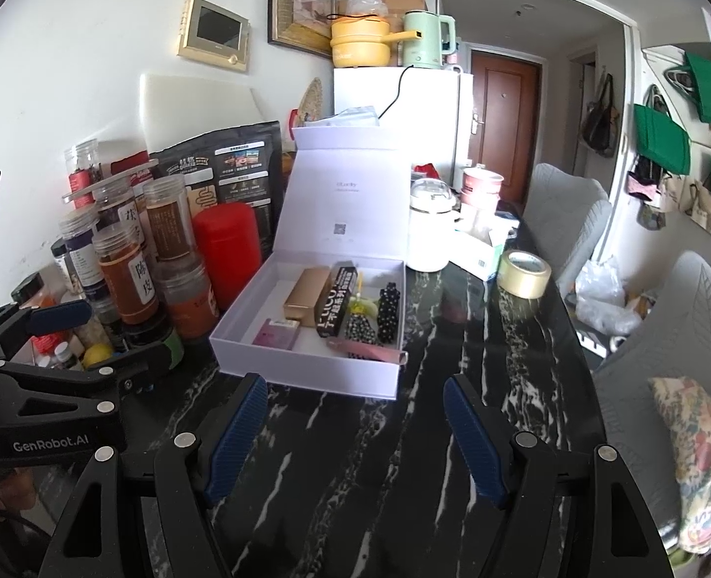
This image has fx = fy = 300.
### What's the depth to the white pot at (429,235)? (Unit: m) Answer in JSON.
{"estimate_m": 0.513}

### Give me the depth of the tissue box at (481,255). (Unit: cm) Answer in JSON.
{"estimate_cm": 52.8}

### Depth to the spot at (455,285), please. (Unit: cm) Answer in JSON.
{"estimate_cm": 52.6}

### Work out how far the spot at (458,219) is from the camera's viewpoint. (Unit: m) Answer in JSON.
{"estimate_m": 0.573}

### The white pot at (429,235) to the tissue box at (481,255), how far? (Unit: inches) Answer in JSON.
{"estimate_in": 4.3}

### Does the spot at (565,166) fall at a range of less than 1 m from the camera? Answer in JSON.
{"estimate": false}

